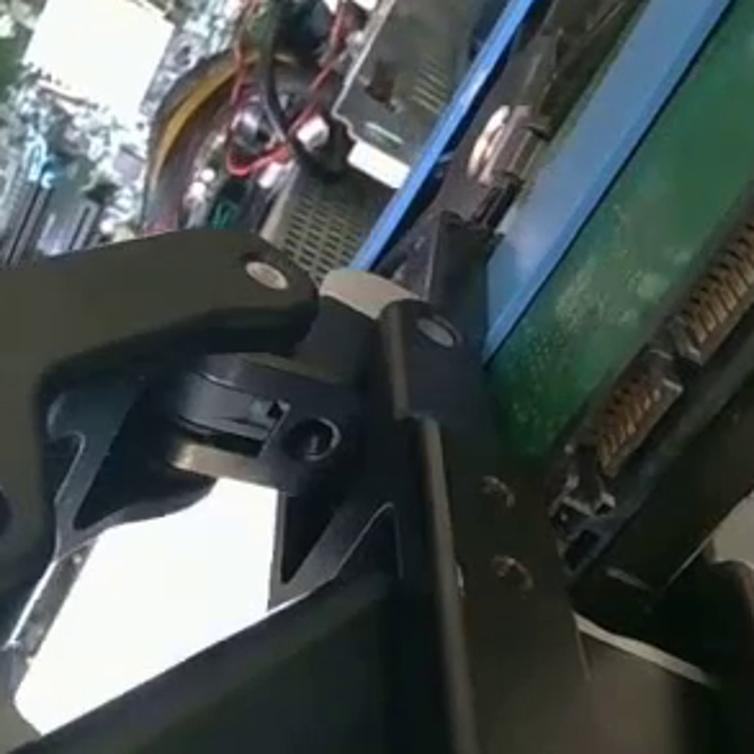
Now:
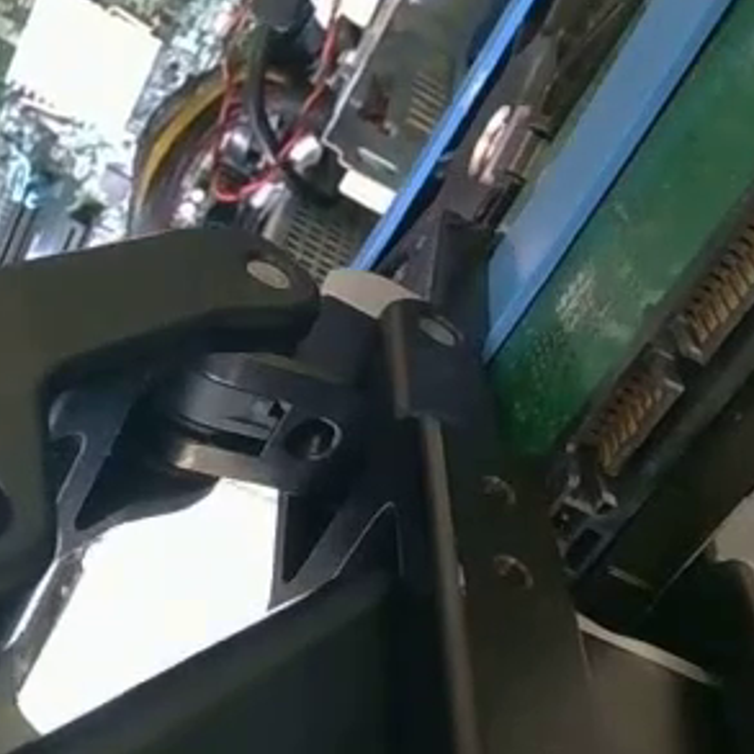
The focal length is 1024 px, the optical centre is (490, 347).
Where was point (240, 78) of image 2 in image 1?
[252, 59]
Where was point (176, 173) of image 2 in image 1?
[188, 152]
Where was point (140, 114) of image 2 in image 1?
[153, 96]
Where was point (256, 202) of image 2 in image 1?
[264, 182]
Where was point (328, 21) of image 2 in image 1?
[335, 5]
